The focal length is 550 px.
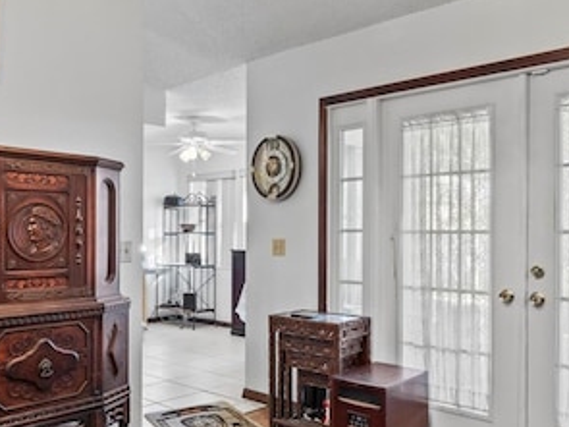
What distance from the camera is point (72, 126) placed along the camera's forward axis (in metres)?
2.87

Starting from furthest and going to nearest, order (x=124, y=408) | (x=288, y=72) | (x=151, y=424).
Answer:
(x=288, y=72), (x=151, y=424), (x=124, y=408)

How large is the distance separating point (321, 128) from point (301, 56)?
0.58 meters

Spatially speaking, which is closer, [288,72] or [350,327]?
[350,327]

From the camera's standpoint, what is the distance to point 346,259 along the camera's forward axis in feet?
12.7

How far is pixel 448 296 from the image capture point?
335cm

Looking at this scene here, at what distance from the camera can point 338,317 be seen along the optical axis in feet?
11.8

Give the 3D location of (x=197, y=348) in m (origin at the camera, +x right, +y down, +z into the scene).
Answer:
(-1.02, 1.57, 6.28)

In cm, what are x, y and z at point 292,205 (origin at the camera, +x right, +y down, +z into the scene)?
(5, -5, 417)

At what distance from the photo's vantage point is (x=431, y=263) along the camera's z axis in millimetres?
3447

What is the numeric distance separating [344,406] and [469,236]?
1219 millimetres

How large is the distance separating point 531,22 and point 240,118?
4.06m

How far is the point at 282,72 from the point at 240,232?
161 inches

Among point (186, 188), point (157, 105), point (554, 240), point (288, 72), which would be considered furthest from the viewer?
point (186, 188)

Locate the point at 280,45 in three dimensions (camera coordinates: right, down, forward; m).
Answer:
(-0.04, -1.22, 4.14)

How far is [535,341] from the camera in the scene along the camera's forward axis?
3.00 metres

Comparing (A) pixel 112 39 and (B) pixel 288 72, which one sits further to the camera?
(B) pixel 288 72

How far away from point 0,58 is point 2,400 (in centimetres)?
157

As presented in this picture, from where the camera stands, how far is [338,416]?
3.14 meters

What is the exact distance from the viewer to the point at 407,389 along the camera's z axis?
3172mm

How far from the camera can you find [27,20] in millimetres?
2703

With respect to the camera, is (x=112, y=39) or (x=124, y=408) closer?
(x=124, y=408)

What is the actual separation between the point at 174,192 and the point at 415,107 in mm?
5785
